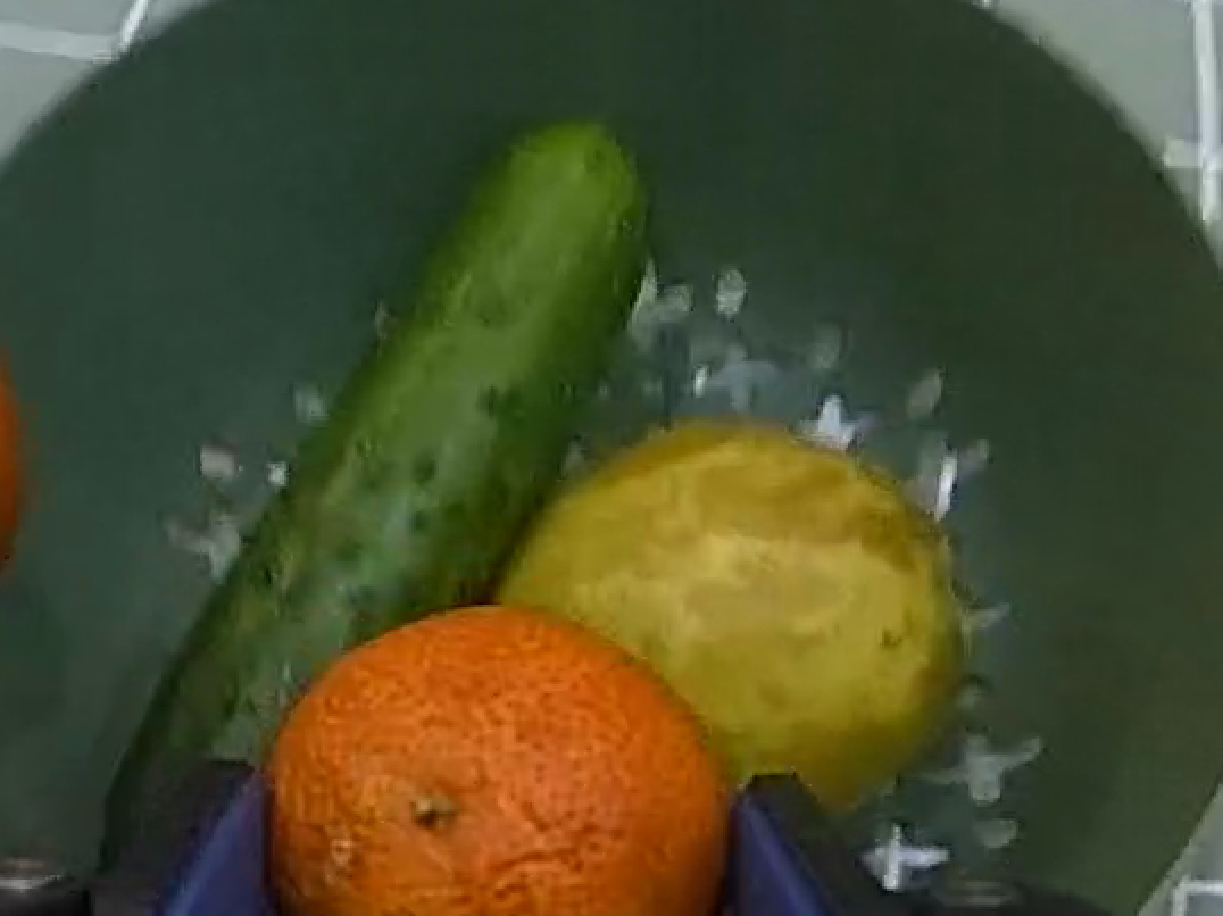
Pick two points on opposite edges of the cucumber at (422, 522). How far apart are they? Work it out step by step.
Actual size: about 3.8 cm
Opposite edges: (293, 443), (503, 572)
Apparent size = sqrt((503 - 293)^2 + (572 - 443)^2) = 246 px
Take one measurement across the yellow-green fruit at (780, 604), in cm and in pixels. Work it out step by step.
Actual size: about 6.4 cm
Opposite edges: (595, 462), (947, 733)
Apparent size = sqrt((947 - 595)^2 + (733 - 462)^2) = 444 px
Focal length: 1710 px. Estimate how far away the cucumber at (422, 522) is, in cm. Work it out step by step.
Distance from the camera = focal length * actual size / apparent size = 1710 * 3.8 / 246 = 26.4 cm
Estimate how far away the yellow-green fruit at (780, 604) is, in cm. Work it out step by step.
Distance from the camera = focal length * actual size / apparent size = 1710 * 6.4 / 444 = 24.6 cm
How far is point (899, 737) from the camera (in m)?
0.227
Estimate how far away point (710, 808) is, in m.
0.145
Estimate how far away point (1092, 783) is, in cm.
23.2
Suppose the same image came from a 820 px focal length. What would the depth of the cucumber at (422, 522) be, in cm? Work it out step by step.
Distance from the camera = focal length * actual size / apparent size = 820 * 3.8 / 246 = 12.7 cm
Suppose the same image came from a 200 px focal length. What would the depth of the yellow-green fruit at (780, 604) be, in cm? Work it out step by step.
Distance from the camera = focal length * actual size / apparent size = 200 * 6.4 / 444 = 2.9 cm
